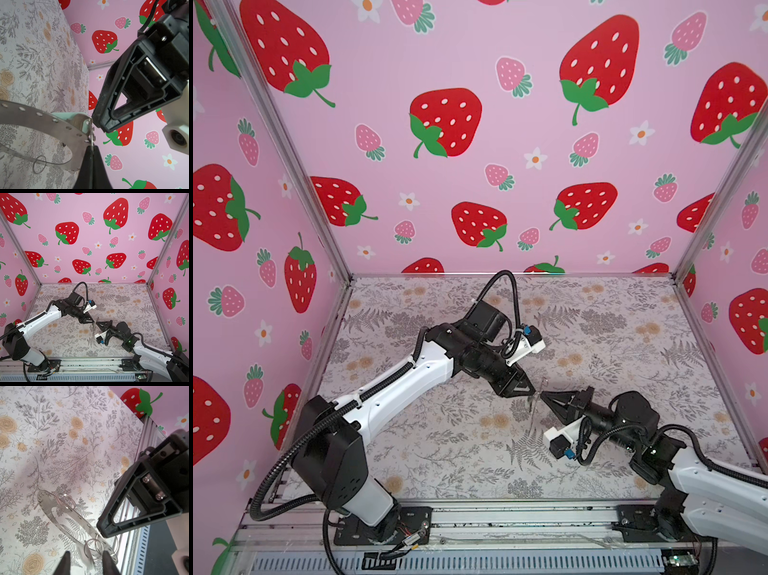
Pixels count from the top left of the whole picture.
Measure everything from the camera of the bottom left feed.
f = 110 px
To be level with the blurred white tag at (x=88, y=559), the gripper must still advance 0.12m.
